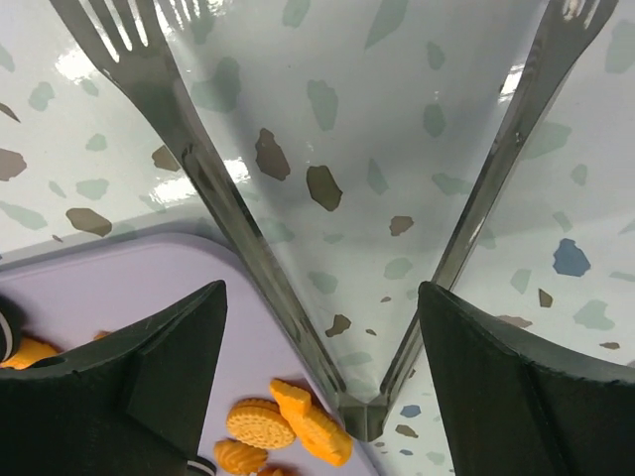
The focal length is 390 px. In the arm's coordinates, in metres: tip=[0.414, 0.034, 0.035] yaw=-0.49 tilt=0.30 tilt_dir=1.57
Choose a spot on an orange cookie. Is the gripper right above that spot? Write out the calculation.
Orange cookie: pixel (239, 458)
Going straight down, the gripper lands at: (330, 251)
Error right in the picture ≈ -0.066 m
Error up in the picture ≈ -0.194 m
Picture right, in the arm's axes = (cos(yaw), sin(yaw)) = (cos(-0.49), sin(-0.49)) = (0.882, -0.471)
Picture up, in the arm's axes = (-sin(yaw), cos(yaw)) = (0.471, 0.882)
Move = error right · picture right + error up · picture up = -0.066 · (0.882, -0.471) + (-0.194) · (0.471, 0.882) = (-0.150, -0.140) m
Target = tip + move = (0.414, 0.034) + (-0.150, -0.140) = (0.264, -0.106) m
Length of the move = √((-0.150)² + (-0.140)²) = 0.205 m
Lined up (within 0.02 m)? 0.205 ≥ 0.02, so no
